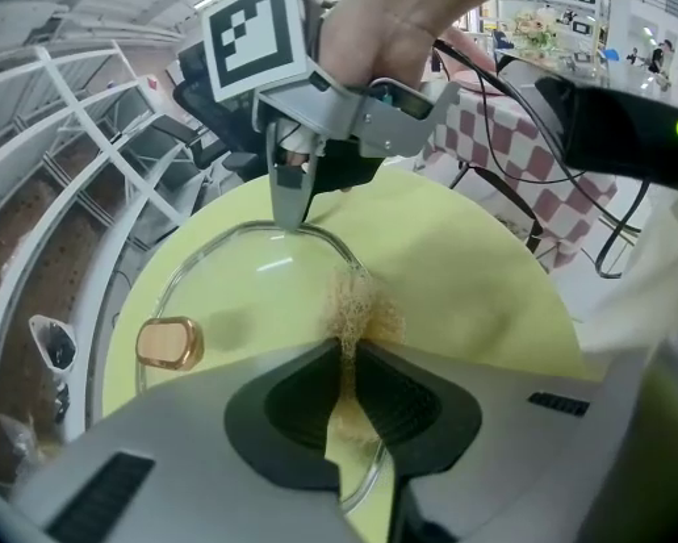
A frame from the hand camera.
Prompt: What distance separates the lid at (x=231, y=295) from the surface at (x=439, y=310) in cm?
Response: Roughly 20.3 centimetres.

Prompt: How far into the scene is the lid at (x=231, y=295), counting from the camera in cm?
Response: Roughly 20.4 centimetres.

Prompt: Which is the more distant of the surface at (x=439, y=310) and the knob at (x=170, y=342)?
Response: The surface at (x=439, y=310).

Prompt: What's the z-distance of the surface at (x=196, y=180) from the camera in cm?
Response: Roughly 193.9 centimetres.

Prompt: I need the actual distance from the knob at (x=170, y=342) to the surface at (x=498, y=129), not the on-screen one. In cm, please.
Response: Roughly 78.4 centimetres.

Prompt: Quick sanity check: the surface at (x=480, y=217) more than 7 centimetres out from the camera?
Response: Yes.

